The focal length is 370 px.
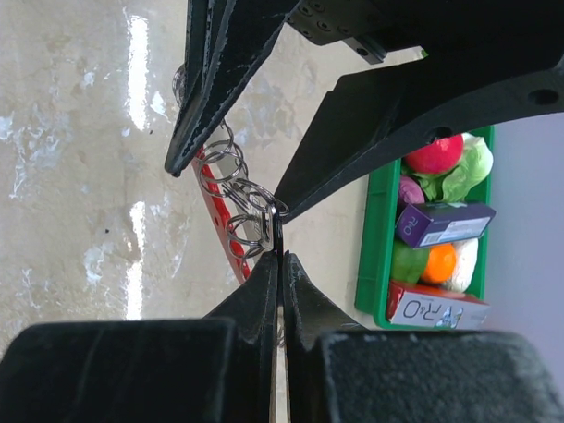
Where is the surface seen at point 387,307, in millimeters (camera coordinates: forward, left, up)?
(473, -139, -125)

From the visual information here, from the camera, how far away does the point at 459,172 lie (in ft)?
1.66

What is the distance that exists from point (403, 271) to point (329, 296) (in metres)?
0.11

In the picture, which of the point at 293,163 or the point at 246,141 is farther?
the point at 246,141

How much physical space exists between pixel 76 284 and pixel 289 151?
0.951 feet

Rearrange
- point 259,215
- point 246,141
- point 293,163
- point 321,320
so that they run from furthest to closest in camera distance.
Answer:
point 246,141 > point 293,163 > point 259,215 > point 321,320

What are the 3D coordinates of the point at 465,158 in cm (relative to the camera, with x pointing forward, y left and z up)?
(51.0, -25.9, 7.5)

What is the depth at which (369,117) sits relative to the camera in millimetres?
137

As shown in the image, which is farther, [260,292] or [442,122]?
[442,122]

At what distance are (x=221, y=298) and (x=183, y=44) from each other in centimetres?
29.3

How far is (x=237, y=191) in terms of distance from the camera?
15.7 centimetres

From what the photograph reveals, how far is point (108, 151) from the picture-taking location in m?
0.36

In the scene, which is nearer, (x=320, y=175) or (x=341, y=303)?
(x=320, y=175)

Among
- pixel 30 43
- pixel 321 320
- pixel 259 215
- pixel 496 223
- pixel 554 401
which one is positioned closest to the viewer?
pixel 554 401

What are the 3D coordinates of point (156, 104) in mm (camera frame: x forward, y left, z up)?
(393, 135, 115)

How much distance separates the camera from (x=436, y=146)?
1.540 ft

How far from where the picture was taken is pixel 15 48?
0.33 meters

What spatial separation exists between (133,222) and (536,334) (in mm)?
631

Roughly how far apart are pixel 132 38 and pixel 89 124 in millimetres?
105

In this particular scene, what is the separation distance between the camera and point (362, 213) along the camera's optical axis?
547 mm

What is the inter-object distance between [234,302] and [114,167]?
0.33m

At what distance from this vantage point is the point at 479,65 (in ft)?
0.35

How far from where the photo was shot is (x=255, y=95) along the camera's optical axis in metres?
0.46
